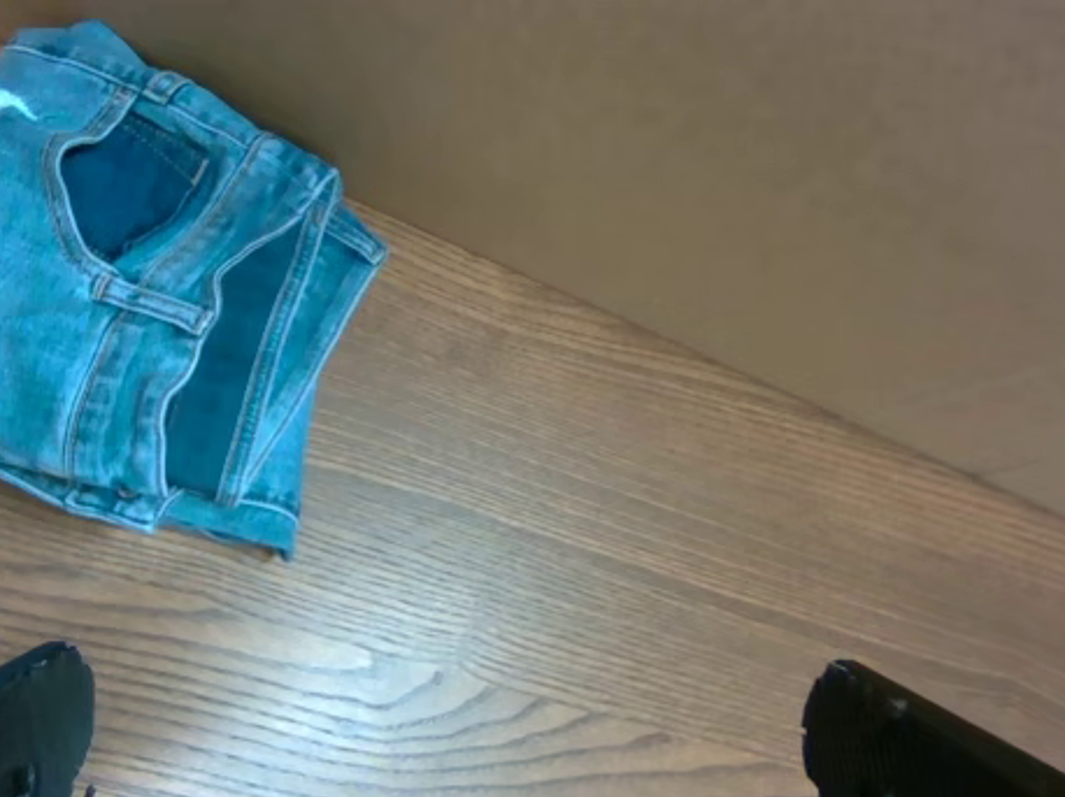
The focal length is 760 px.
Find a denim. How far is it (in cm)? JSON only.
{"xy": [122, 263], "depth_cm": 32.7}
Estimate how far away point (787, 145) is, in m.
0.332
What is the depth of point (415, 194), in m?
0.434
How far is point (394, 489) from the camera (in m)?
0.421
